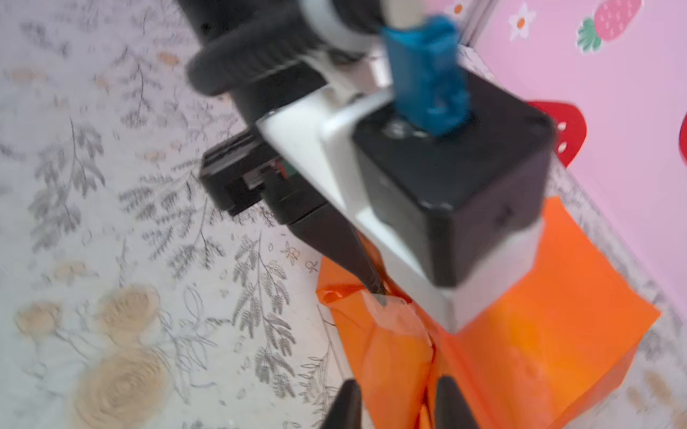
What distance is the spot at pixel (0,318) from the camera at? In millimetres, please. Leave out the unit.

214

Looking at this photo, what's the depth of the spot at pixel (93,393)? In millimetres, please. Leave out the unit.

204

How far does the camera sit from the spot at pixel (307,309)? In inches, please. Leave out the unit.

10.2

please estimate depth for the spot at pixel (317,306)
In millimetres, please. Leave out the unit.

262

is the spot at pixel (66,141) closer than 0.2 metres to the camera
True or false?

false

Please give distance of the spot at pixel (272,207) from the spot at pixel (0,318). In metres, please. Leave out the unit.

0.173

